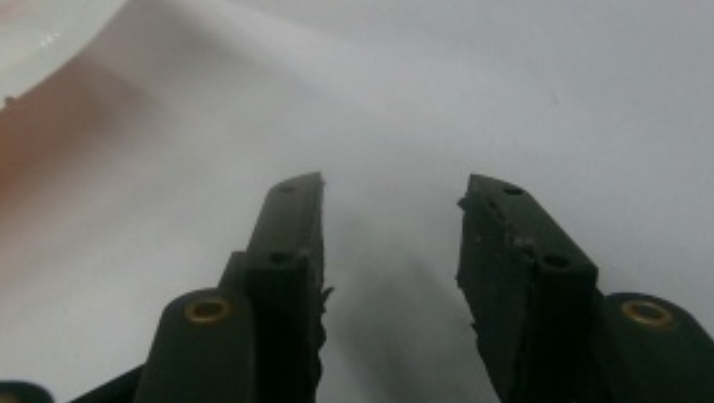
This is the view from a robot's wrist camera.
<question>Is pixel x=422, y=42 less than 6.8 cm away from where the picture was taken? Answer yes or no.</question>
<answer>No.</answer>
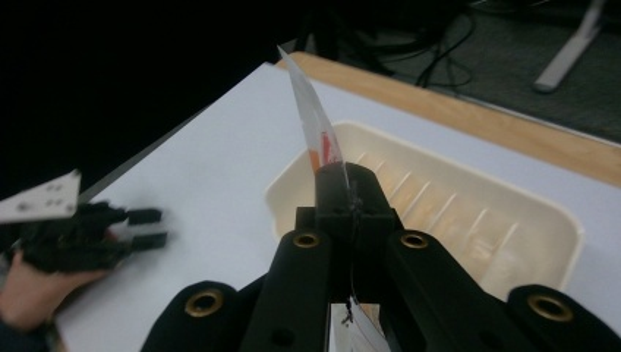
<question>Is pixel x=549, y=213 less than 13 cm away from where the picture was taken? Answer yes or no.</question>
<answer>No.</answer>
